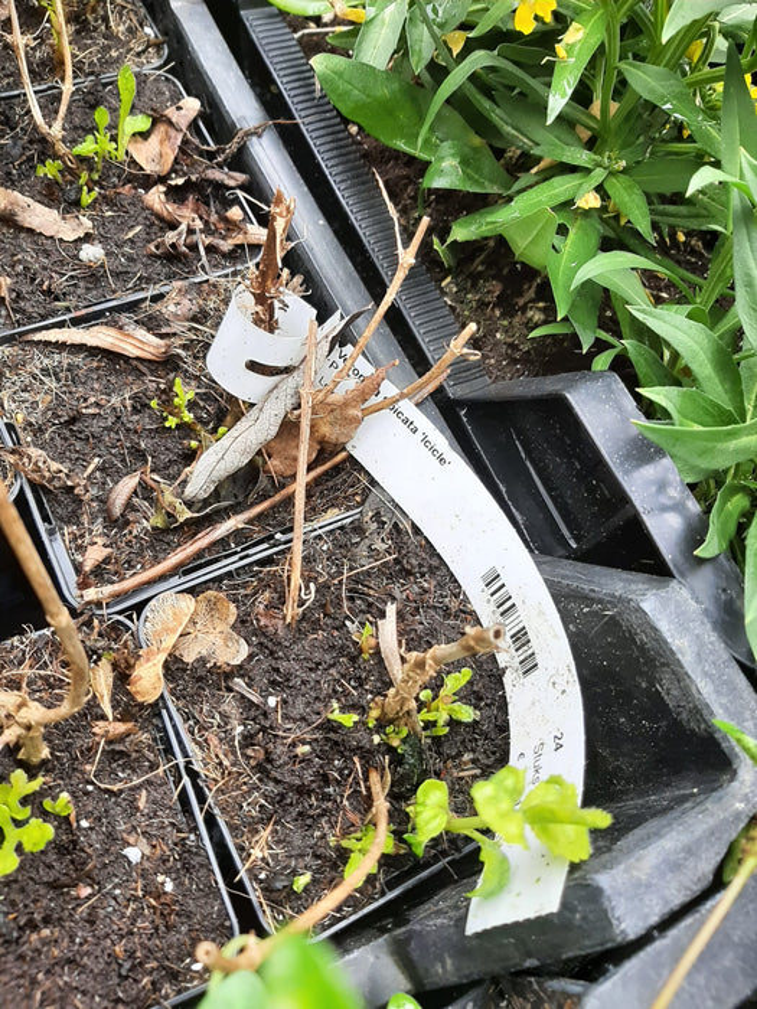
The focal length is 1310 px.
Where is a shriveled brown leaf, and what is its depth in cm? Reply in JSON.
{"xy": [108, 340], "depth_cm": 48.9}
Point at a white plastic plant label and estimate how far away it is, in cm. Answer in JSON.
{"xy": [502, 603], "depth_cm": 44.5}
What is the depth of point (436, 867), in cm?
43.5
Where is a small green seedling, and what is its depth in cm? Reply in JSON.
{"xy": [508, 820], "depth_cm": 36.4}
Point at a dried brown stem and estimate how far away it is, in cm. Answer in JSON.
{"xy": [302, 477], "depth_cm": 45.6}
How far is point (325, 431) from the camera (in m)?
0.474
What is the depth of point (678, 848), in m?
0.368
